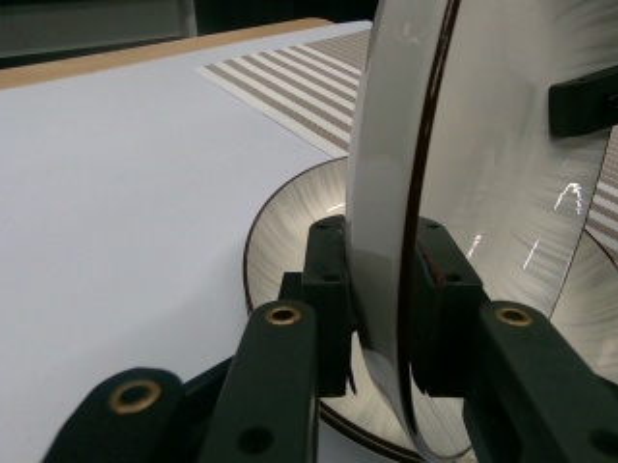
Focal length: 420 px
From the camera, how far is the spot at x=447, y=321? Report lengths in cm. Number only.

7.4

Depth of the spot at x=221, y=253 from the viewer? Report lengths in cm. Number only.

24.5

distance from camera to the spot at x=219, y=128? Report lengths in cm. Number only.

34.8

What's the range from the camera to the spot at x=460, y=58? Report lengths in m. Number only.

0.124

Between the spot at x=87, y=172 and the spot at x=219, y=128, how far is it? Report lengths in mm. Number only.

105

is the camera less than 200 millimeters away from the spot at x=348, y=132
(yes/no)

No.

